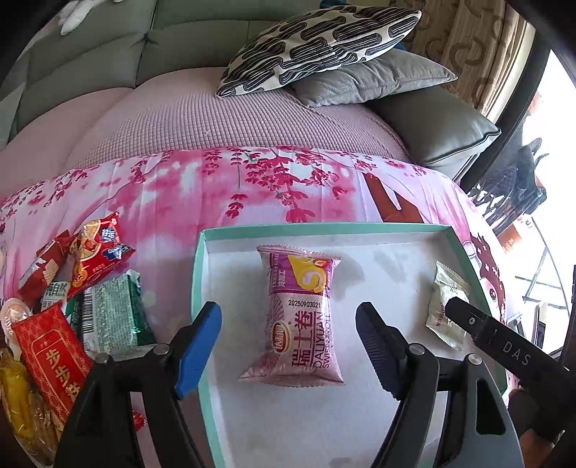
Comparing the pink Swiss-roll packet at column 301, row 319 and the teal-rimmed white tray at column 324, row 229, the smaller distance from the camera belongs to the pink Swiss-roll packet.
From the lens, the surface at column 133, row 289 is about 13 cm away.
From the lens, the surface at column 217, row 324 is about 10 cm away.
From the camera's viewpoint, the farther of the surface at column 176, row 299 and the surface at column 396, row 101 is the surface at column 396, row 101.
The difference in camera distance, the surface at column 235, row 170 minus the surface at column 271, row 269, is 9 cm.
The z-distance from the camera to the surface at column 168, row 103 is 31 cm.
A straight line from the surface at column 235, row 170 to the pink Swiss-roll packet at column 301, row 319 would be 18 cm long.
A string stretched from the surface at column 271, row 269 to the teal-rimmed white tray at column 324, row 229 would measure 7 cm.
